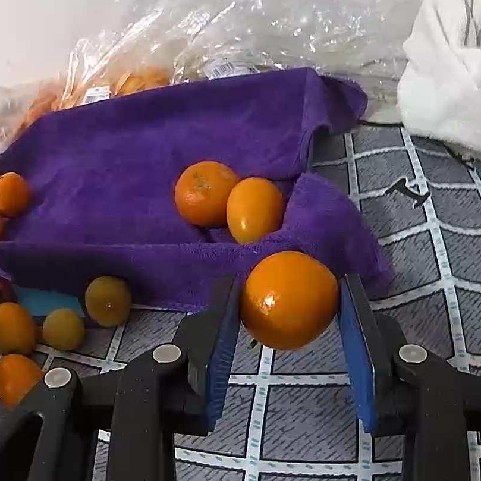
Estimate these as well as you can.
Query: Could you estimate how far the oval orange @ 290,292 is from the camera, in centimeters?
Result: Approximately 10.6 centimeters.
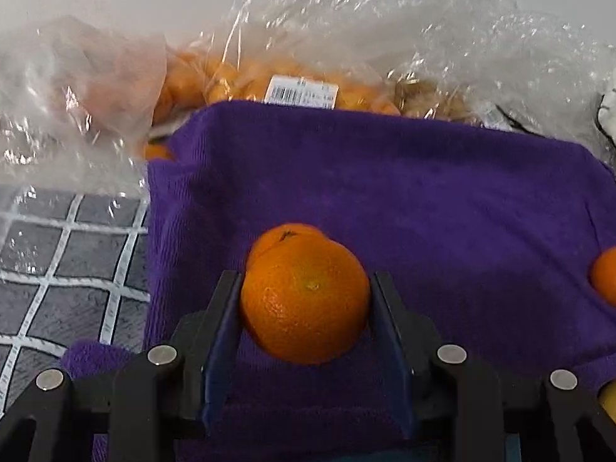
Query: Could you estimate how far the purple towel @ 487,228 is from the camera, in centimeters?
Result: Approximately 23.8 centimeters.
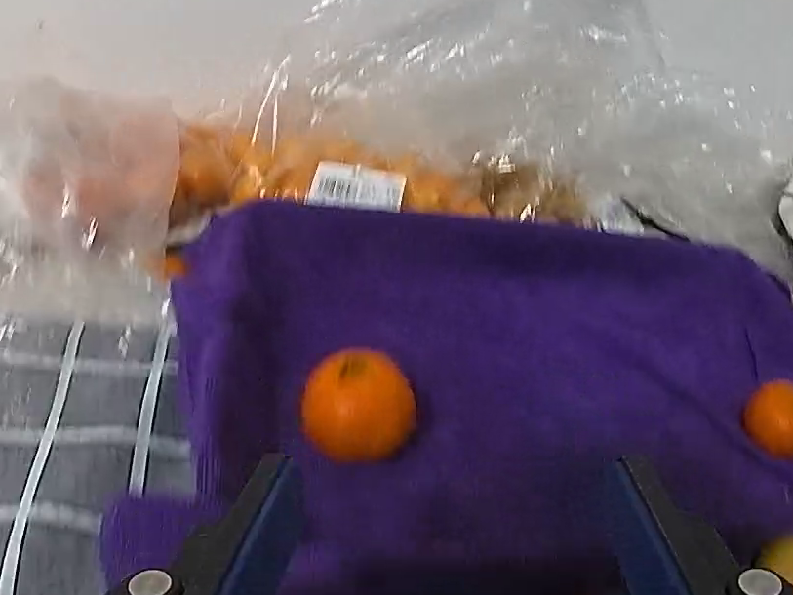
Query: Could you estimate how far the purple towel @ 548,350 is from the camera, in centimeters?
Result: Approximately 31.0 centimeters.
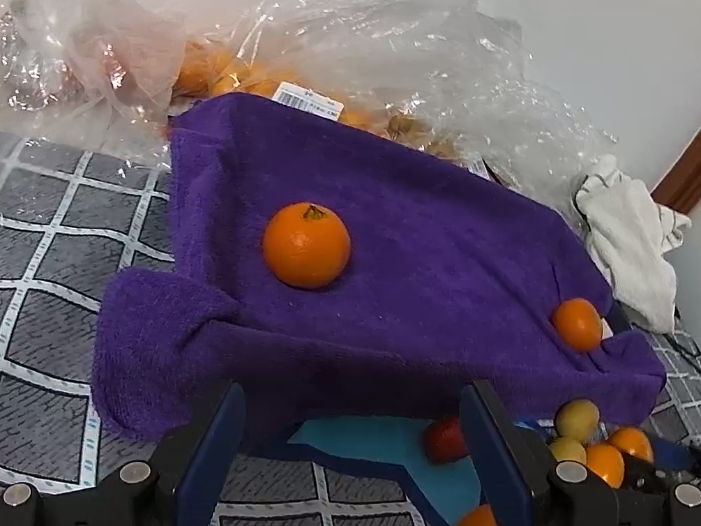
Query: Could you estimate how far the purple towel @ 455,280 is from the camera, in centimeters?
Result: Approximately 28.7 centimeters.
